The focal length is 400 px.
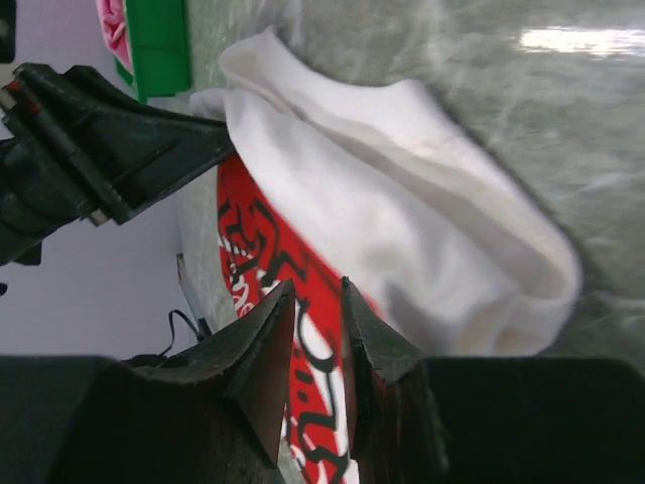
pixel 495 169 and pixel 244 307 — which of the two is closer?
pixel 495 169

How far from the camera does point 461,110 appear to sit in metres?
0.143

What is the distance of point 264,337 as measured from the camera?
0.093 m

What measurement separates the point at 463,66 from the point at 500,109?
23 millimetres

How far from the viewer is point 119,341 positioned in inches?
33.46

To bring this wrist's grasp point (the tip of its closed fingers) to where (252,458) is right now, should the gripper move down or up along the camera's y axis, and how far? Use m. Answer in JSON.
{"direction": "down", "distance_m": 0.027}

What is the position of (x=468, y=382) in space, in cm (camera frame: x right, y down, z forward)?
(1.1, 1.2, 3.2)

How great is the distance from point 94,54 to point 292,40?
1.733 ft

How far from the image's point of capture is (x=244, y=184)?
0.287 m

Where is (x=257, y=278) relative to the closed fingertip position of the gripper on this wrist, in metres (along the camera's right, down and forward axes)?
(-0.048, 0.010, 0.143)

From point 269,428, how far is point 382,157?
0.391 ft

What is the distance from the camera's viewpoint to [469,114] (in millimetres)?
140

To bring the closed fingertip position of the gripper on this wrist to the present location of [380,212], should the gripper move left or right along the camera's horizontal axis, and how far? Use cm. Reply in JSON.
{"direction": "right", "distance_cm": 2.5}

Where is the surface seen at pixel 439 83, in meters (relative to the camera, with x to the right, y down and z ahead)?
(0.041, -0.059, 0.149)

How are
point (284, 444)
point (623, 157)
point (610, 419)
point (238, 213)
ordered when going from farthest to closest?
point (284, 444) > point (238, 213) > point (623, 157) > point (610, 419)

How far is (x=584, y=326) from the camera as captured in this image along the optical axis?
0.118 metres

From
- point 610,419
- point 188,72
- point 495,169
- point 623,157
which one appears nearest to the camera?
point 610,419

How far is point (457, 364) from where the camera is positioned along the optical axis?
34mm

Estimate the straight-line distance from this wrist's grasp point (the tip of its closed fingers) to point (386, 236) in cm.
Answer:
3.4

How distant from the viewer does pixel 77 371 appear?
33 mm

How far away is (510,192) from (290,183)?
0.331 feet

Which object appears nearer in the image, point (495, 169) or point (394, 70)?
point (495, 169)

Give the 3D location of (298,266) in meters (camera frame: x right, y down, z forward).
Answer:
(-0.018, 0.015, 0.228)

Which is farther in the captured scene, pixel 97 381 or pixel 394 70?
pixel 394 70

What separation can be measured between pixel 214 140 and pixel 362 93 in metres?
0.108

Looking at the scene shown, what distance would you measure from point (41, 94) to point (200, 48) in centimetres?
23.7

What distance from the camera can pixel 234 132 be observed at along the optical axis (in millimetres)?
219
